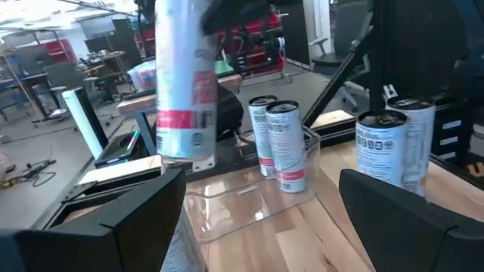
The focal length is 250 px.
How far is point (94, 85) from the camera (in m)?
4.00
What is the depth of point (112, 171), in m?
0.65
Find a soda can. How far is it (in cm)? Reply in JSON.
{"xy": [259, 102], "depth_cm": 42.9}
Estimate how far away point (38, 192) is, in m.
2.56
